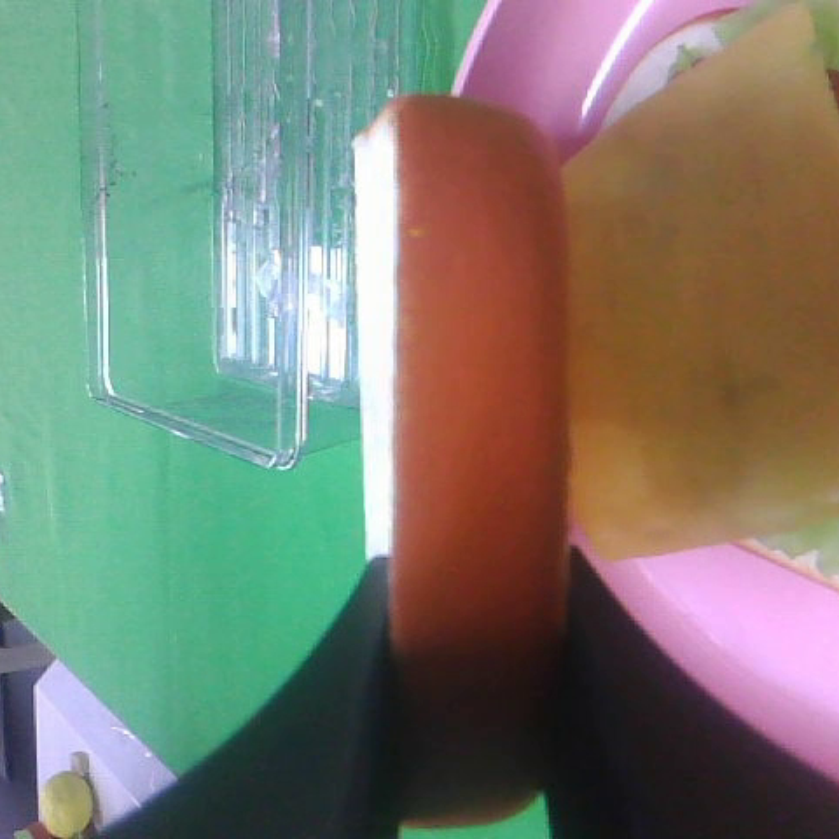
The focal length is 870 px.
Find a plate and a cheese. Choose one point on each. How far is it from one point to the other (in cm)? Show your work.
Plate: at (818, 672), depth ~ 18.7 cm
Cheese: at (757, 392), depth ~ 14.5 cm
Offset in the image plane ~ 6.5 cm
Depth offset = 18.7 - 14.5 = 4.2 cm
Distance = sqrt(offset in the image plane**2 + depth offset**2) = sqrt(6.5**2 + 4.2**2) = 7.7 cm
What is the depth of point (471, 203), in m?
0.084
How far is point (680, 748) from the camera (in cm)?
7.2
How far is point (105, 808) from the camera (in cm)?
109.9
